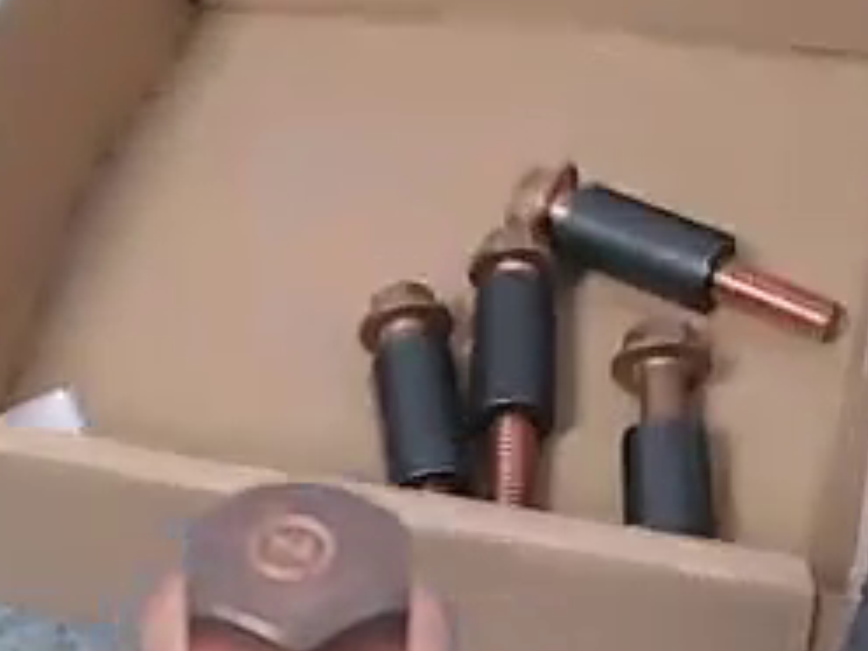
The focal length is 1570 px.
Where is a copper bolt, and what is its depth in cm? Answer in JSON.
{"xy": [666, 358], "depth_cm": 32.5}
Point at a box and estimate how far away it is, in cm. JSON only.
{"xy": [309, 12], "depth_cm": 41.7}
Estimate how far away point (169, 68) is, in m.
0.41
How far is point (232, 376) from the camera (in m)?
0.35
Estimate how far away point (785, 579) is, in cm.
23.5
